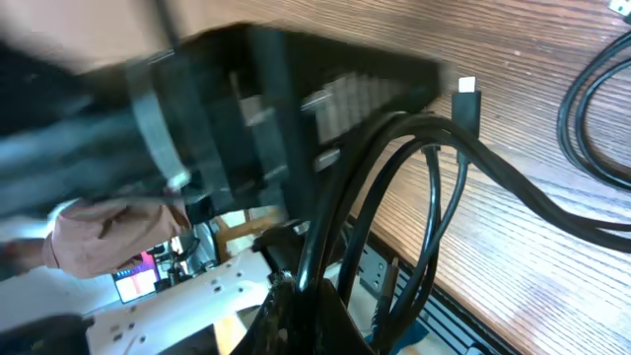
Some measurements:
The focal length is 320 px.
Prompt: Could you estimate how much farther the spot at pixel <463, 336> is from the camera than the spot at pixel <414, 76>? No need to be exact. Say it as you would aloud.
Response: twenty-five centimetres

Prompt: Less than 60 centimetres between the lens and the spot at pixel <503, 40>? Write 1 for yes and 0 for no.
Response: 1

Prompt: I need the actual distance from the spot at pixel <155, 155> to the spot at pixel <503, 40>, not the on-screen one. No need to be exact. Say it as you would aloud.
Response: twenty-eight centimetres

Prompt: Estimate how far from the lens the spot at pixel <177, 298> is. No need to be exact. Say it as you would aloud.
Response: thirty-five centimetres

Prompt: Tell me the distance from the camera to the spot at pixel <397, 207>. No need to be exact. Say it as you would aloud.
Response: forty-three centimetres

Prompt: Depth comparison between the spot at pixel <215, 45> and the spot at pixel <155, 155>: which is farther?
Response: the spot at pixel <155, 155>

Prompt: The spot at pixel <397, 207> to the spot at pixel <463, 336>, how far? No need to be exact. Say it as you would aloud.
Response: seventeen centimetres

